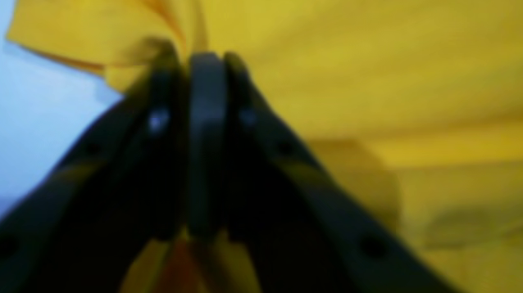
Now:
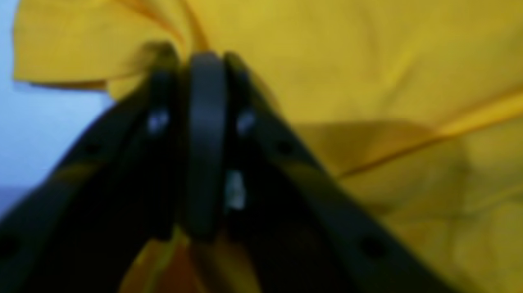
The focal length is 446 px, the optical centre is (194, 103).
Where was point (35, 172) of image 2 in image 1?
hidden
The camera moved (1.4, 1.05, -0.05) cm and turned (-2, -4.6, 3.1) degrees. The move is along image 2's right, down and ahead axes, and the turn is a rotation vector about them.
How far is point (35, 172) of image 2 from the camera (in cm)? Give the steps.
Match in image 1: hidden, so can't triangulate
Depth ≈ 13.1 cm
